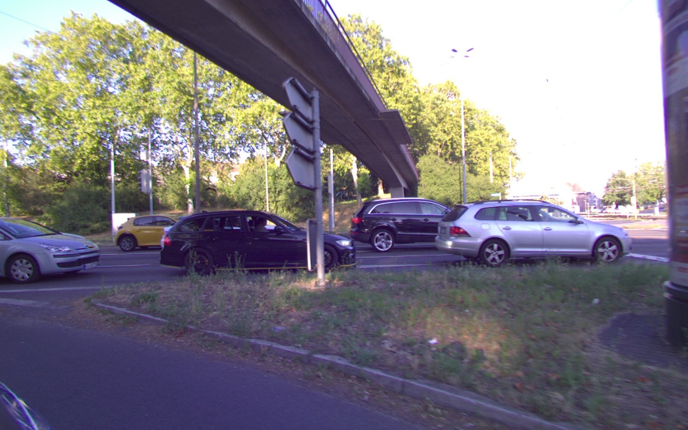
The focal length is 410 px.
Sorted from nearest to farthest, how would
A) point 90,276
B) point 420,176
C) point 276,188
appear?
point 90,276 < point 276,188 < point 420,176

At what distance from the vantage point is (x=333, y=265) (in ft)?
31.2

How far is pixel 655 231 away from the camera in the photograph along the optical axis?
20.2 meters

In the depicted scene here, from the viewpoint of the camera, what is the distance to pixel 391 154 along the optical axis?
33.0 meters

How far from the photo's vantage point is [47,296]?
23.9ft

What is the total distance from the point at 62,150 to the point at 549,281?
4713 centimetres

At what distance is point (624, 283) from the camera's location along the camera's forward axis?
20.1 ft

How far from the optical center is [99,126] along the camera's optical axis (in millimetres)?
42699

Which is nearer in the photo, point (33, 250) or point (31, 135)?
point (33, 250)

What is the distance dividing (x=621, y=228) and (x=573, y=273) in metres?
3.29

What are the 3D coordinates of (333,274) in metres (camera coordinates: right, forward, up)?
(-0.23, 9.01, -1.27)

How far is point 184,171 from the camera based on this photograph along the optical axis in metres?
52.6

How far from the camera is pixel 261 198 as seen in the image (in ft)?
150

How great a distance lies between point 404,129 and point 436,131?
2955 centimetres

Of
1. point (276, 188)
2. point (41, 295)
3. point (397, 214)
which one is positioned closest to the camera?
point (41, 295)

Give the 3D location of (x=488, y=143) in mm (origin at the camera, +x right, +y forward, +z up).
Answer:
(20952, 58249, 10087)

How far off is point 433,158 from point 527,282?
46682 mm

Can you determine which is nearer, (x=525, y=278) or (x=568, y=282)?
(x=568, y=282)

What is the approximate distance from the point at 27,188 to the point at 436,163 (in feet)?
157

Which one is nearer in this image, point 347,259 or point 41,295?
point 347,259

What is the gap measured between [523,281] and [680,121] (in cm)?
329

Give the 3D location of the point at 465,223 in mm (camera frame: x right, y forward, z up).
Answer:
(2742, 9144, -174)

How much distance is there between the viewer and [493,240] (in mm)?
9029
